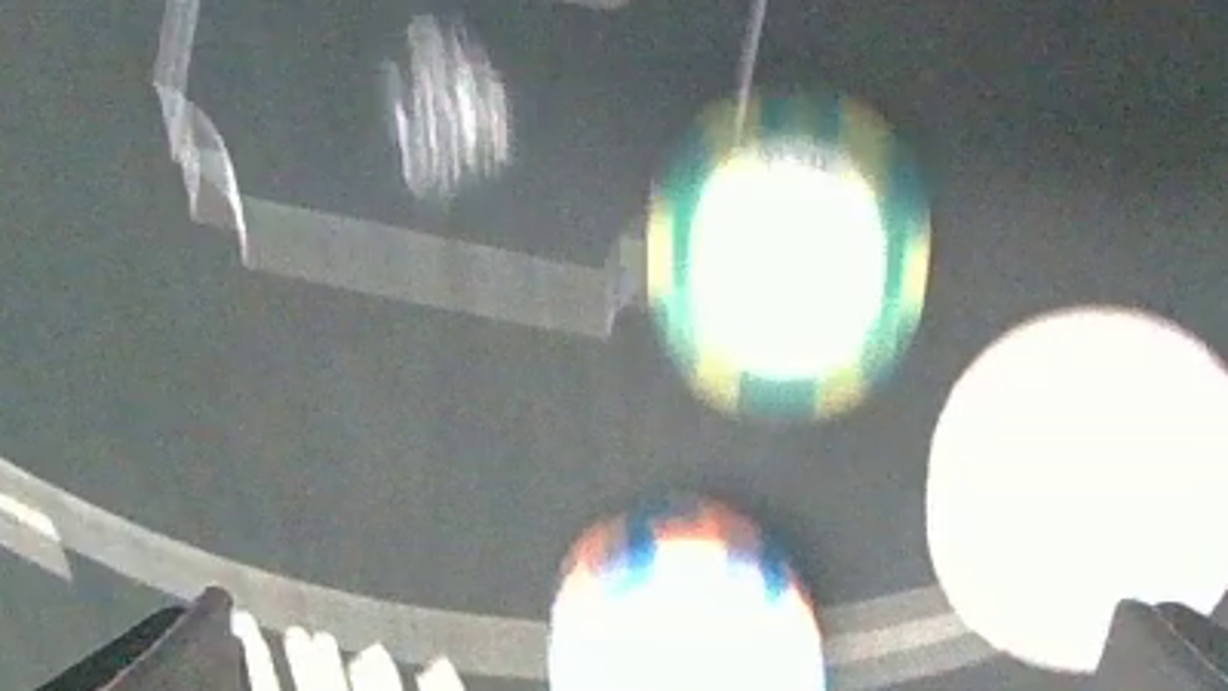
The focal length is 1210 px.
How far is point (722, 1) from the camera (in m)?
0.180
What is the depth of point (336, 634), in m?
0.192
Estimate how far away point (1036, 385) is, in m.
0.180
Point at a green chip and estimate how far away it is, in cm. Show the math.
Position in the image: (784, 256)
Endpoints: (787, 96), (787, 416)
Apparent size = 416 - 96 = 320 px
Actual size ≈ 4.7 cm
Distance = focal length * actual size / apparent size = 1210 * 4.7 / 320 = 17.8 cm
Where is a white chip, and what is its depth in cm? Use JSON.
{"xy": [686, 671], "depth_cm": 17.3}
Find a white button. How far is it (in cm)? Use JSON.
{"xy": [1094, 483], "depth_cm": 17.9}
